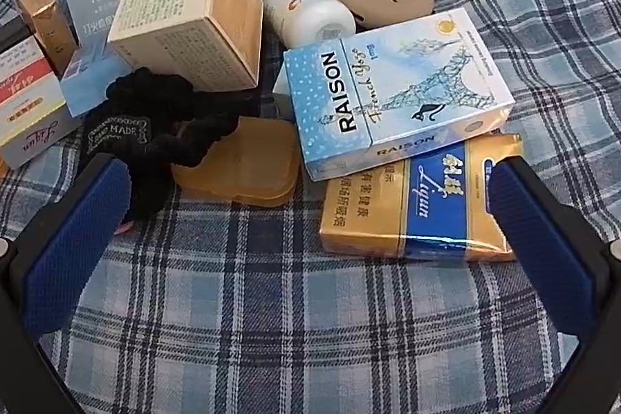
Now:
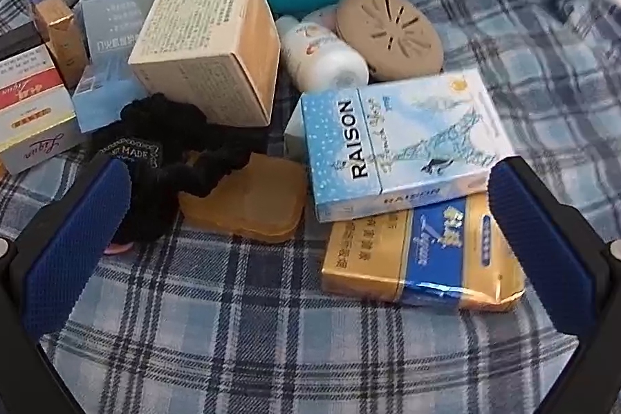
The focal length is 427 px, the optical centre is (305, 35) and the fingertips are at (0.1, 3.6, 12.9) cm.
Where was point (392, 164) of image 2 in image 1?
[381, 114]
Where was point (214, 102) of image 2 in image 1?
[198, 70]
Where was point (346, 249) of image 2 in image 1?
[344, 207]
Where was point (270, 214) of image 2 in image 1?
[266, 177]
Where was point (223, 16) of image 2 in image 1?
out of view
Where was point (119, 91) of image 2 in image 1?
[104, 71]
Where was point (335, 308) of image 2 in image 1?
[339, 269]
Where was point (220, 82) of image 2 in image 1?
[200, 48]
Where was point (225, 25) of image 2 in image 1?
out of view
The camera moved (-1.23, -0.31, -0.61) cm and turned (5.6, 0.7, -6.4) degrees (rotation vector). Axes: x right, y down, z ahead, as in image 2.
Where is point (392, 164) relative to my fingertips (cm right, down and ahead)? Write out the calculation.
Same point in image 1: (381, 114)
Lens distortion: too large to triangulate
Depth ≈ 16.5 cm
Right of the camera ≈ 3.5 cm
Down from the camera ≈ 5.3 cm
From the fingertips = (right, down, depth) − fingertips = (3.5, 5.3, 16.5) − (0.1, 3.6, 12.9) = (3.4, 1.7, 3.6) cm
Between the fingers? no
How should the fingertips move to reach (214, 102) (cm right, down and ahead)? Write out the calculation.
Same point in image 1: (198, 70)
Lens distortion: small
With the camera's turn undone = (198, 70) rotated by (-5.6, -0.7, 6.4) degrees = (186, 100)
Disparity in x = 186 − 214 = -28 px
Pixels from centre = 186 − 305 = -119 px
Depth = (focal length × move right − pixels from centre × move ahead) / disparity = (427 × (-1.23) − (-119) × (-0.61)) / (-28) = (-525.21 − 72.59) / (-28) = -597.8 / (-28) = 21.3 cm
Right of the camera ≈ -4.7 cm
Down from the camera ≈ 3.5 cm
From the fingertips = (right, down, depth) − fingertips = (-4.7, 3.5, 21.3) − (0.1, 3.6, 12.9) = (-4.8, -0.1, 8.4) cm
Between the fingers? no
